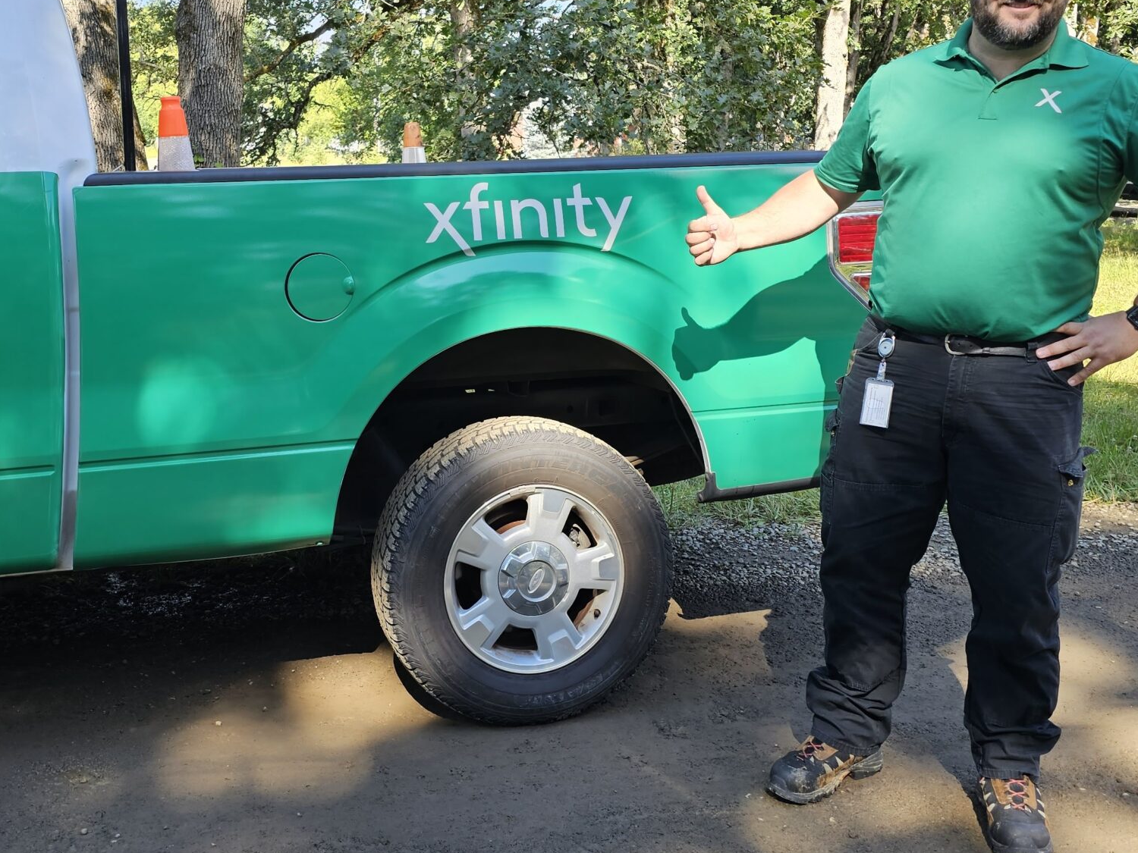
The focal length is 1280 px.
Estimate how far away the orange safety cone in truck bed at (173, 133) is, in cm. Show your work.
Opposite edges: (175, 95), (175, 171)
Real span: about 25.1 cm
Apparent span = 171 - 95 = 76 px
Distance = focal length * real span / apparent span = 1280 * 25.1 / 76 = 422.7 cm
